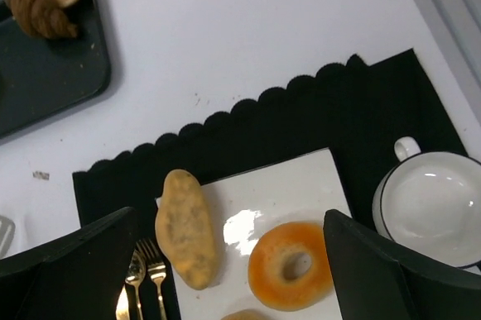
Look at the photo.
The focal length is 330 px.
Which side of the roll needs a block so the white mug can't slide sideways into it, left or right, from the camera's view?
Right
To move the view from the white mug over to the bagel, should the camera pan right or left?
Left
If a sideways scanning beam hits the roll after the bagel, is it travelling toward the left or right?
Left
